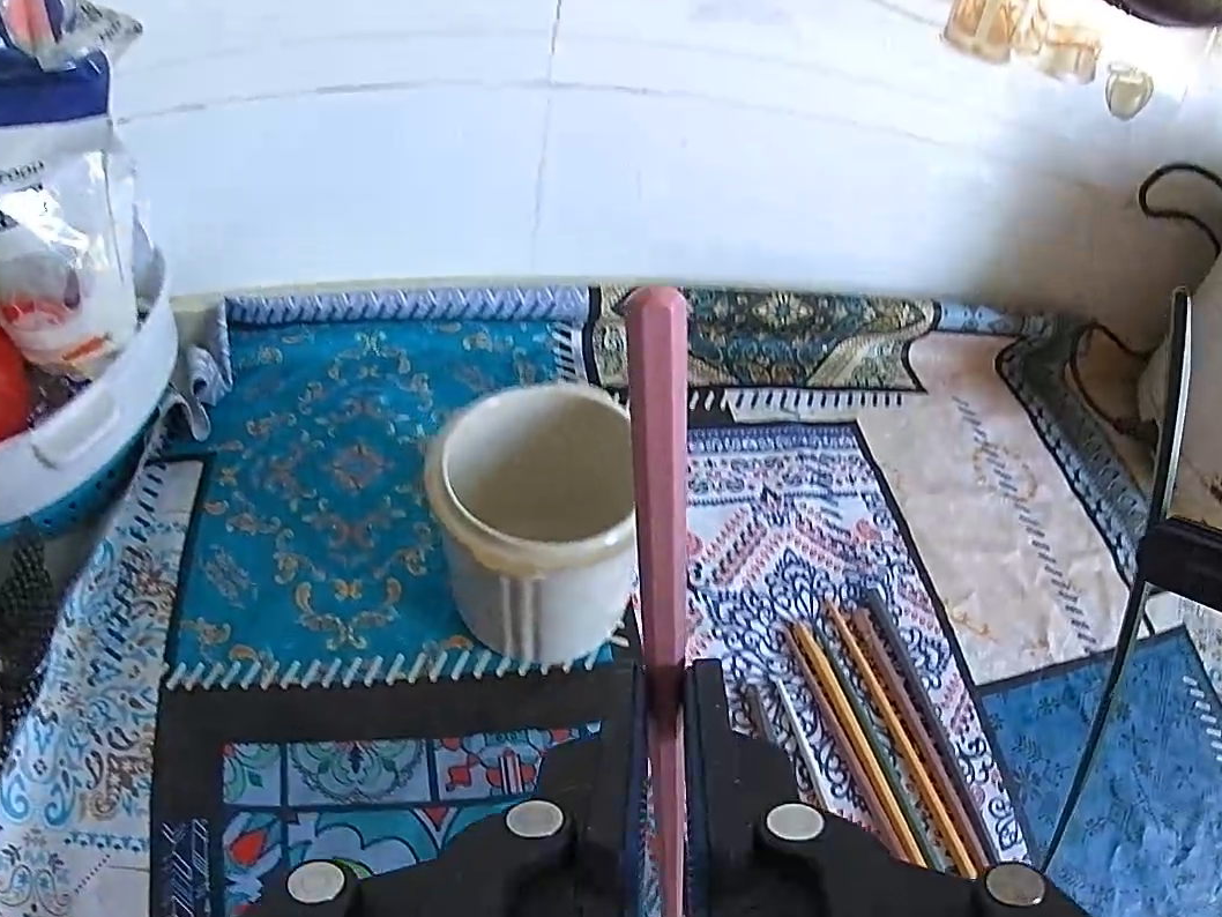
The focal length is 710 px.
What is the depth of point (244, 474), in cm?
34.6
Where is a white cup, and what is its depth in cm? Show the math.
Location: (529, 476)
Edge pixels: (521, 388), (543, 664)
Span in pixels = √((543 - 521)² + (664 - 388)²) = 277 px
Actual span ≈ 12.0 cm
Depth = focal length × actual span / span in pixels = 710 × 12.0 / 277 = 30.8 cm
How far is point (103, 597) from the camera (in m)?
0.281
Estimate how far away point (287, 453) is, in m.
0.361
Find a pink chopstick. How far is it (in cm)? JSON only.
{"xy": [664, 492], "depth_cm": 10.0}
